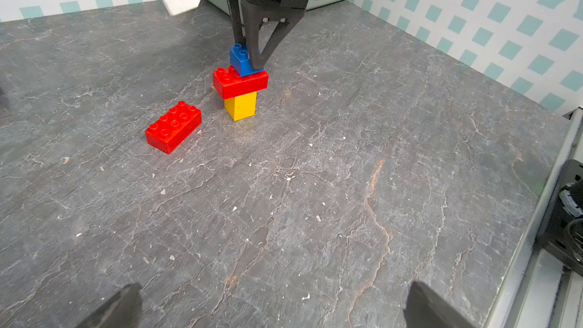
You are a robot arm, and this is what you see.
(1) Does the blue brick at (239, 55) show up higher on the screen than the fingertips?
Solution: Yes
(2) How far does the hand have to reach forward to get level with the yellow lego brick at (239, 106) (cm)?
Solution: 27 centimetres
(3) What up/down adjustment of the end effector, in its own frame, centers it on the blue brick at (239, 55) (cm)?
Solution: Up: 4 centimetres
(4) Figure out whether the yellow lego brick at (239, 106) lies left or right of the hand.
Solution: Left
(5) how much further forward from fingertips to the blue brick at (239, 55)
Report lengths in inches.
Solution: 10 inches
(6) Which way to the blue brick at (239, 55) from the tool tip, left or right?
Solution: Left
